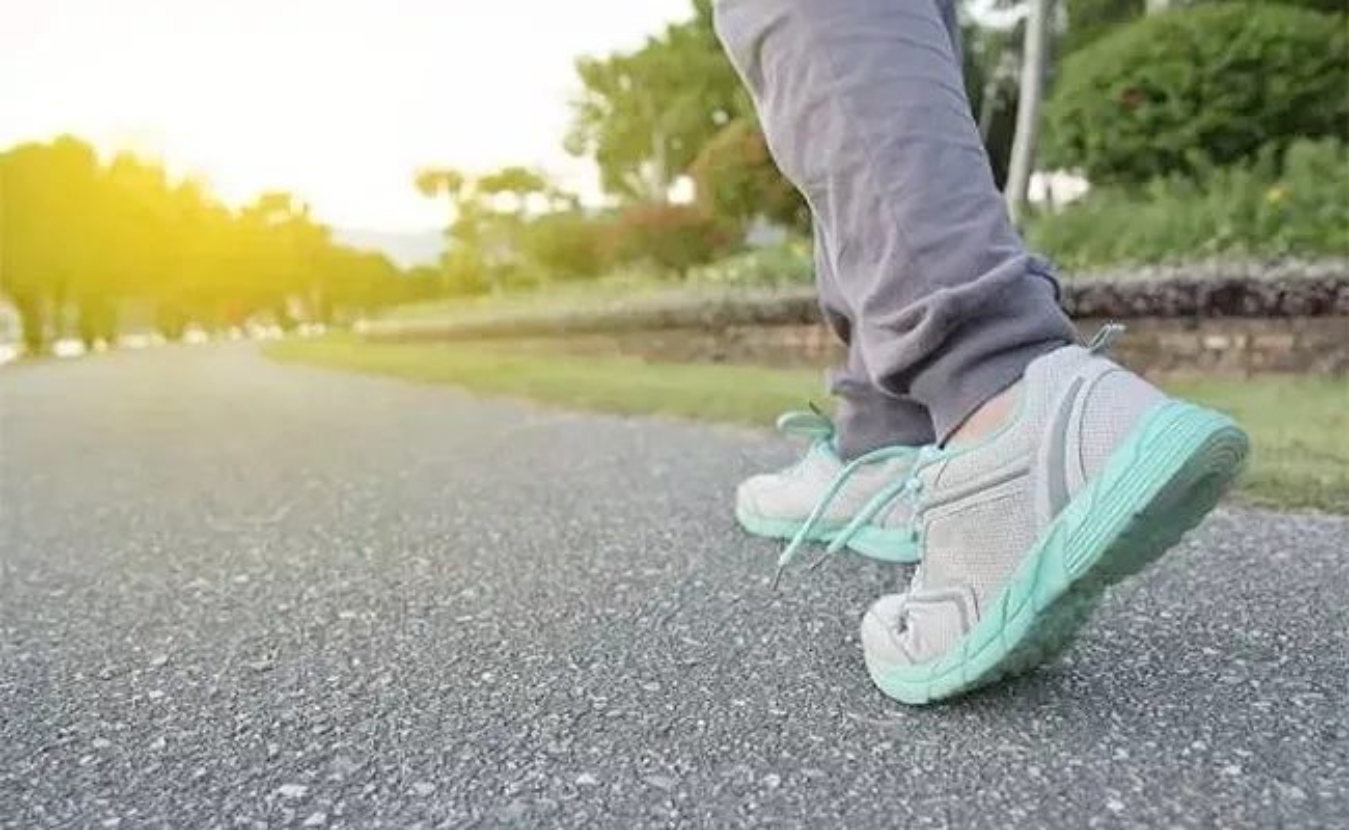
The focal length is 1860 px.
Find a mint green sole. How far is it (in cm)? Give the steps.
Location: (1090, 550)
Endpoints: (899, 700), (1231, 422)
Size in the image = √((1231 − 899)² + (700 − 422)²) = 433 px
Real size ≈ 24.0 cm
Distance from the camera = focal length × real size / size in the image = 1860 × 24.0 / 433 = 103.1 cm
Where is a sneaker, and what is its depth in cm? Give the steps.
Location: (1044, 521)
Endpoints: (878, 683), (1181, 401)
Size in the image = √((1181 − 878)² + (683 − 401)²) = 414 px
Real size ≈ 24.0 cm
Distance from the camera = focal length × real size / size in the image = 1860 × 24.0 / 414 = 107.8 cm
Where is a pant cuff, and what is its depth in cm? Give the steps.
Location: (993, 351)
Endpoints: (928, 409), (1057, 287)
Size in the image = √((1057 − 928)² + (409 − 287)²) = 178 px
Real size ≈ 10.9 cm
Distance from the camera = focal length × real size / size in the image = 1860 × 10.9 / 178 = 113.9 cm
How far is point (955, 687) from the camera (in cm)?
110.7
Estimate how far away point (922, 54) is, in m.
1.182
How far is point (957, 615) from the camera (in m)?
1.118
